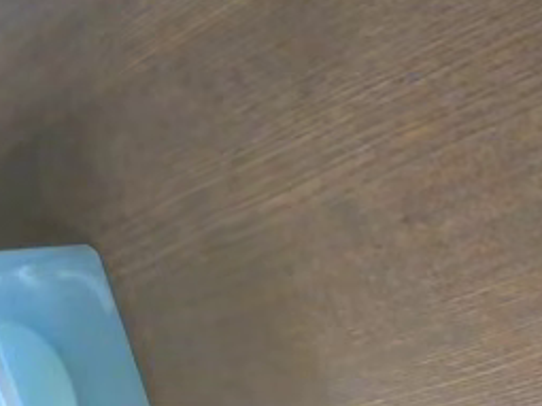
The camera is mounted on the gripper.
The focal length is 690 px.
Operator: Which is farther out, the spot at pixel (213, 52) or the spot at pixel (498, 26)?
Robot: spot at pixel (213, 52)
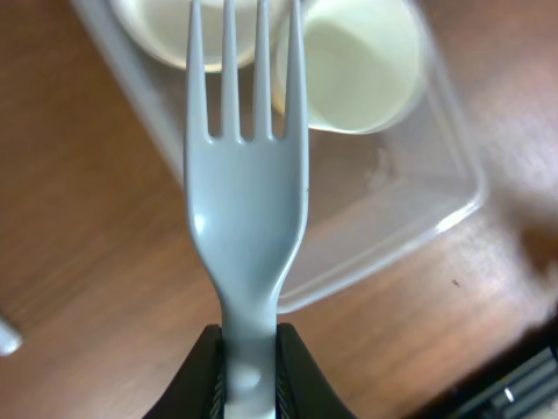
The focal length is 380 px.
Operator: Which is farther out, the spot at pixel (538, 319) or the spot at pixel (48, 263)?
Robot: spot at pixel (538, 319)
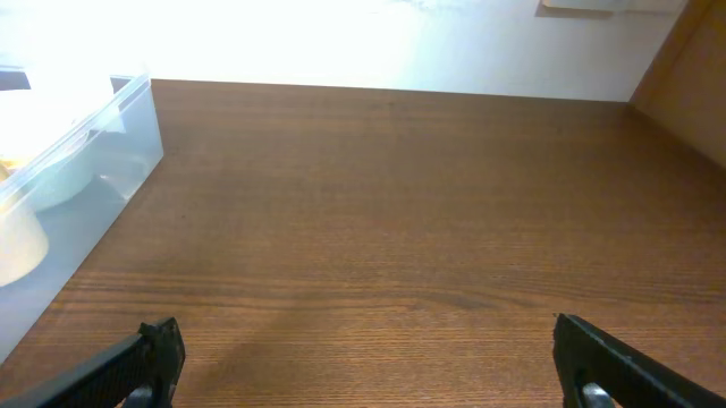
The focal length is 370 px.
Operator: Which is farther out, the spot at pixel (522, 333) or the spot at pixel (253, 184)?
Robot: spot at pixel (253, 184)
